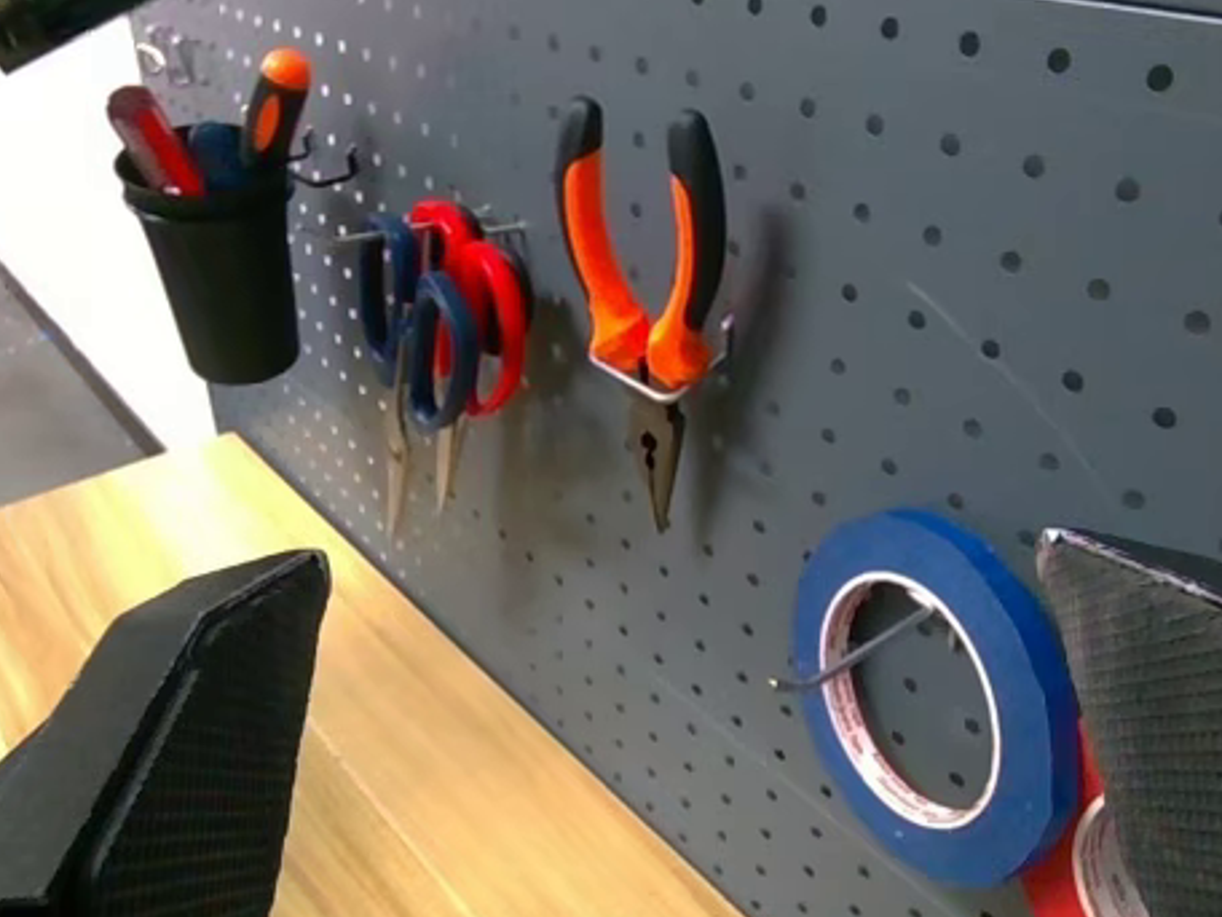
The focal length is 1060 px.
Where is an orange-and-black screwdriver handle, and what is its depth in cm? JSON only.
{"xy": [679, 352], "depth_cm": 32.1}
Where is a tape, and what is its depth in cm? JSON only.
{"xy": [976, 845], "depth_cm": 29.6}
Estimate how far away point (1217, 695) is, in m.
0.077
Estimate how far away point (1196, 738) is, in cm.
8.0
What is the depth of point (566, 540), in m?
0.479
